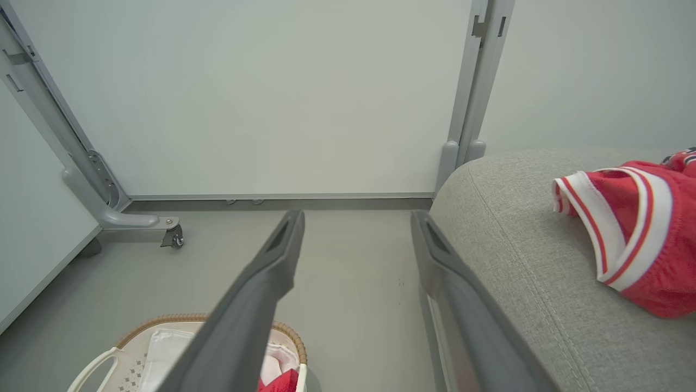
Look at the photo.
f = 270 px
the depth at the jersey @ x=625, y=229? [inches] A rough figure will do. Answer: 8 in.
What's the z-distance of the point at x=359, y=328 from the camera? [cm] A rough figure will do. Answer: 54 cm.
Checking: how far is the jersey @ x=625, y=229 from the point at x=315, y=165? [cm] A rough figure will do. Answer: 61 cm.
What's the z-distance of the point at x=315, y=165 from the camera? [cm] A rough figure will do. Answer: 72 cm.
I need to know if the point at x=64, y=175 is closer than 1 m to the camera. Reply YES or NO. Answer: YES.
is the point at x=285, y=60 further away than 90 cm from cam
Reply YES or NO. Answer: NO.
